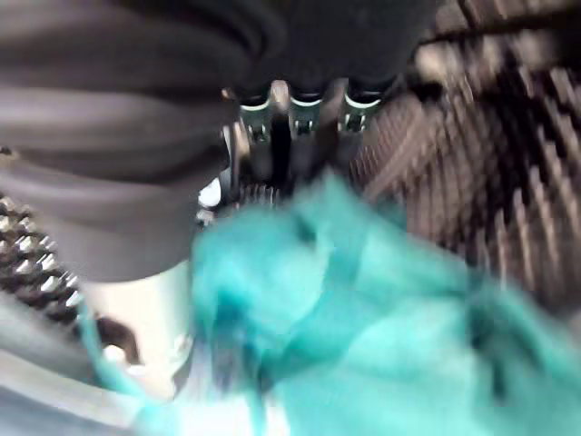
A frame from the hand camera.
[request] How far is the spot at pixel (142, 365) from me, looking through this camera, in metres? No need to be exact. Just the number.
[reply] 0.08
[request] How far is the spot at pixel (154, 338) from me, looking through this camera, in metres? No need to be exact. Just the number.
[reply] 0.08
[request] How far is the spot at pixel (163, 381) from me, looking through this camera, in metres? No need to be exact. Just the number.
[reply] 0.09
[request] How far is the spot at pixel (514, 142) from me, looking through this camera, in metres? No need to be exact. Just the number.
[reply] 0.14
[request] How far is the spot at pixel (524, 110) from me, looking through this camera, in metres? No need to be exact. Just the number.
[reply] 0.15
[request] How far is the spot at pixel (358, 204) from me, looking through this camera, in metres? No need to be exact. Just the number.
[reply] 0.14
